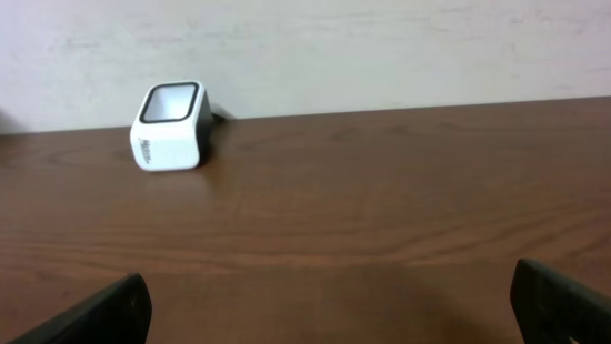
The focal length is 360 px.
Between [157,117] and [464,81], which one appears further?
[464,81]

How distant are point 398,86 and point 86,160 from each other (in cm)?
50.0

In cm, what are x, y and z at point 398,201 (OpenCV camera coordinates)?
(10.3, 3.2, 39.6)

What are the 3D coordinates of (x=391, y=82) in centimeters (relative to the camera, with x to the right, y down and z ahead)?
(14.3, -14.8, 58.9)

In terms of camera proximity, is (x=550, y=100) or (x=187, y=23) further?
(x=550, y=100)

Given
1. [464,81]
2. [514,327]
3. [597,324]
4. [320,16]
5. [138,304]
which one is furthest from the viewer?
[464,81]

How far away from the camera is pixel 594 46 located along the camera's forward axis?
545 mm

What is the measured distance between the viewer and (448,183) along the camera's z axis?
41.7 centimetres

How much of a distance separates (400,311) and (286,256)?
0.115m

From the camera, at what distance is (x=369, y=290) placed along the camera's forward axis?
29.7cm

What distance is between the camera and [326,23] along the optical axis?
54.6cm

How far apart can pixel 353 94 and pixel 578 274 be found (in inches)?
16.05

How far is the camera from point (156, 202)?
0.438 m

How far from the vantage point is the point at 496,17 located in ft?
1.740

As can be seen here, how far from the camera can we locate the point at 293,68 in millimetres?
584

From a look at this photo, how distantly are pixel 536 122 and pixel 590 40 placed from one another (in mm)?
165

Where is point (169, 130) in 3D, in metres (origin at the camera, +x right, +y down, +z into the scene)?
(-0.174, -0.054, 0.471)

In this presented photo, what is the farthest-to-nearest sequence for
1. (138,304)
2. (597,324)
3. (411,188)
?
(411,188)
(138,304)
(597,324)

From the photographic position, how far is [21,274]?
35.4cm

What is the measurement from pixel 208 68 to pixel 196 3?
0.317 ft

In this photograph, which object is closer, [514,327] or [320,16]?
[514,327]

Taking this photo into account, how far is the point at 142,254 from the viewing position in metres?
0.361

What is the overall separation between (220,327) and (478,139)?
1.362ft
